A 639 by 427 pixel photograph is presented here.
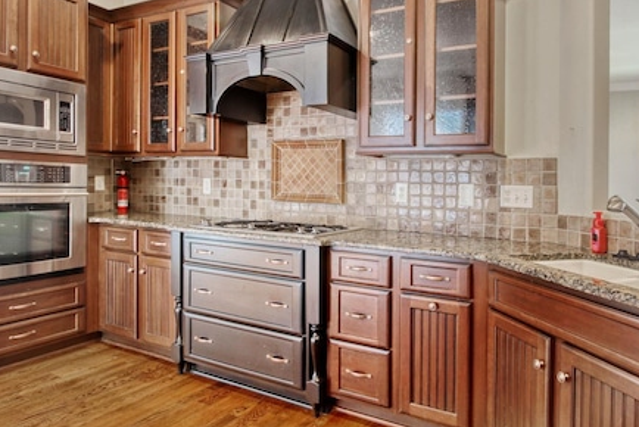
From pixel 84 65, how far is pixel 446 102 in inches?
100

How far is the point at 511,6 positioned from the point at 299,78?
1219 millimetres

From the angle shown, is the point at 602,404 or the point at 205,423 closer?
the point at 602,404

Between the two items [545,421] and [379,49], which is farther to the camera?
[379,49]

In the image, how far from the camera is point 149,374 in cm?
293

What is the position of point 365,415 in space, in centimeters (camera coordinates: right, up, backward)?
(25, -102, -228)

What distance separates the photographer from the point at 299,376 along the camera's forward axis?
2.38 m

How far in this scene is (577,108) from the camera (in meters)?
2.00

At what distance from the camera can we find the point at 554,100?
213cm

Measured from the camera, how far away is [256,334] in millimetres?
2523

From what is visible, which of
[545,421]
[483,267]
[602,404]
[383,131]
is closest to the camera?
[602,404]

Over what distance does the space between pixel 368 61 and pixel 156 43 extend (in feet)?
5.90

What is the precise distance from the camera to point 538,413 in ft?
5.12

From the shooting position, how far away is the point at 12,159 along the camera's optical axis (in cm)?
291

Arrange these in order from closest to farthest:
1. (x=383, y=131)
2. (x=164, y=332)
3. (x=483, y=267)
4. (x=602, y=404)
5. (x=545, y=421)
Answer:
(x=602, y=404) < (x=545, y=421) < (x=483, y=267) < (x=383, y=131) < (x=164, y=332)

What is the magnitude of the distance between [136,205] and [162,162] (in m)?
0.49

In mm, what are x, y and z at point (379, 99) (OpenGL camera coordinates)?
(329, 620, -2327)

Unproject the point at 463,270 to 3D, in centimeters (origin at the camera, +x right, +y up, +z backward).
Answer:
(64, -25, -190)

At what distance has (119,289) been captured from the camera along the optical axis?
330cm

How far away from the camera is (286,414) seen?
239 cm

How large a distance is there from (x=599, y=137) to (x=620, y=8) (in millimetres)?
2602

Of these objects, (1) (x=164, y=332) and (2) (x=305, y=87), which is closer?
(2) (x=305, y=87)

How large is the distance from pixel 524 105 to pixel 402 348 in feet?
4.65
